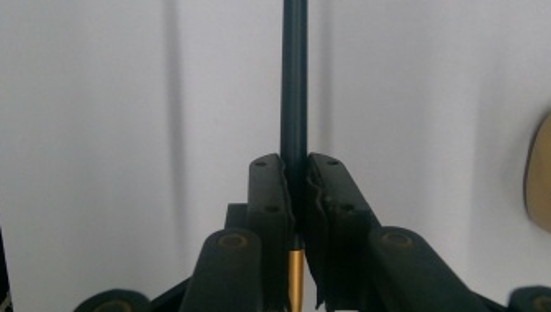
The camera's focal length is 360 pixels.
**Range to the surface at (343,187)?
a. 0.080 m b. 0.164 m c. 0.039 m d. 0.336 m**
a.

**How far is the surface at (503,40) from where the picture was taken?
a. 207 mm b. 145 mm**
a.

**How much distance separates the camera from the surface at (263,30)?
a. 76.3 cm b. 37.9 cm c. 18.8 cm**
c.

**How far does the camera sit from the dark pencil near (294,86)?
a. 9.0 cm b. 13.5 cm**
a.

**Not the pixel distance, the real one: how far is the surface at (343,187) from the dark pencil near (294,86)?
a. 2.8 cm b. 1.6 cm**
a.

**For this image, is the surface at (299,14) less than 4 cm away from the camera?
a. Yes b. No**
b.

